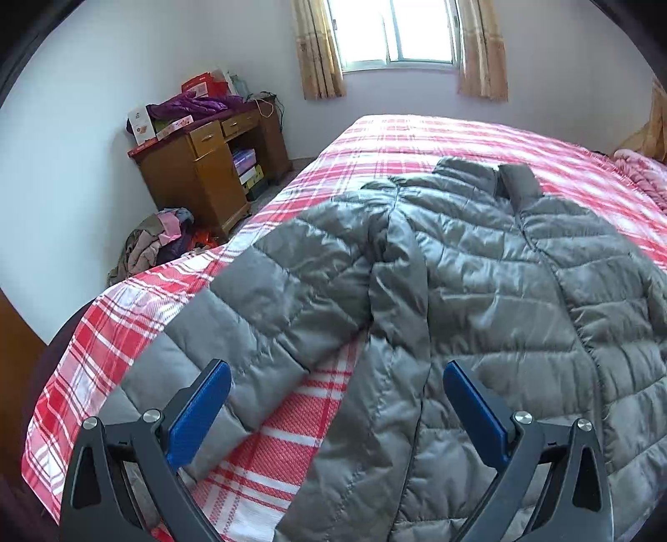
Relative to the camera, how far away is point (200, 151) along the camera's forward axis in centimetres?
112.5

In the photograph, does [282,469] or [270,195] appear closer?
[282,469]

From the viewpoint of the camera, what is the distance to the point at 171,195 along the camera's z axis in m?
1.312

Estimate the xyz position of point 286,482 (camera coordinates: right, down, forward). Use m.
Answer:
(-0.036, 0.138, 0.141)

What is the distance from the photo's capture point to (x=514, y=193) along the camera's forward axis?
32.4cm

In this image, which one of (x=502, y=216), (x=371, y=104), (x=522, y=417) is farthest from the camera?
(x=371, y=104)

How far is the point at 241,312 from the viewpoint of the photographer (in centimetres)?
22.9

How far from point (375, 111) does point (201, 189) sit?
4.673ft

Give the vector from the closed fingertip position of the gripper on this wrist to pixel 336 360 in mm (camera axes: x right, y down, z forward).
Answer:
(0, 25, 75)

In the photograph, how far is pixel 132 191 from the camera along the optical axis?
1.174 meters

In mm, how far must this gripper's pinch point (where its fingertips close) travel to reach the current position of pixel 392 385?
47

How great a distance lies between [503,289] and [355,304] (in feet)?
0.440

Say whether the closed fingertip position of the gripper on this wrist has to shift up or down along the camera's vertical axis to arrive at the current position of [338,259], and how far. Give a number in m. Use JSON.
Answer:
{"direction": "up", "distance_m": 0.061}

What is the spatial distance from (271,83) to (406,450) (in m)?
2.425

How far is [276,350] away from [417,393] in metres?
0.114

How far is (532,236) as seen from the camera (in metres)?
0.265

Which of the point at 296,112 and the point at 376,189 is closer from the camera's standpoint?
the point at 376,189

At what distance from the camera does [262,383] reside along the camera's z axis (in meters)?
0.181

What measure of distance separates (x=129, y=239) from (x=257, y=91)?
1.610m

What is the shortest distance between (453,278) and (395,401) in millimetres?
115

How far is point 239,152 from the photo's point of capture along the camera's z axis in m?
1.586

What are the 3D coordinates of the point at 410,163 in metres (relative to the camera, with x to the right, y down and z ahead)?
(0.162, -0.272, 0.501)

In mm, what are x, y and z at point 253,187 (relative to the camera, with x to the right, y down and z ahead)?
(-626, -752, 1765)

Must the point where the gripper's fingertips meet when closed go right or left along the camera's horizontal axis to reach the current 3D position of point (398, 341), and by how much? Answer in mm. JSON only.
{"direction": "right", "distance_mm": 44}

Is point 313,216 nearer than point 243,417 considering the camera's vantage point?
No

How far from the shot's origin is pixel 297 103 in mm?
1730

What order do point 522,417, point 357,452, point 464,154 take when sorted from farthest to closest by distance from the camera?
point 464,154 → point 357,452 → point 522,417
